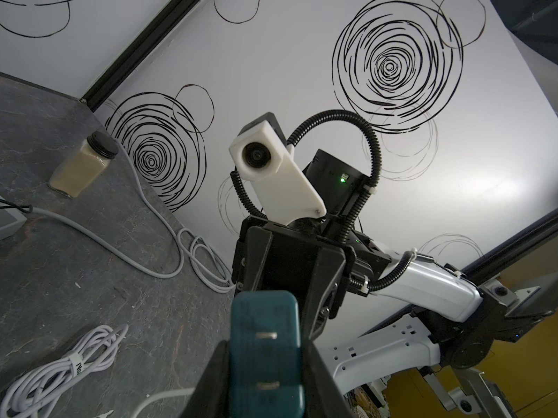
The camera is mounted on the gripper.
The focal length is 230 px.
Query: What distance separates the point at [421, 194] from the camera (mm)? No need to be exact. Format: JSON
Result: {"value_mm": 665}
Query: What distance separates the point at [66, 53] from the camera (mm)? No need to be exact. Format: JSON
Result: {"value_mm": 485}
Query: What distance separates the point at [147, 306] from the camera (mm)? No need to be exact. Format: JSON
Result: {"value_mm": 369}
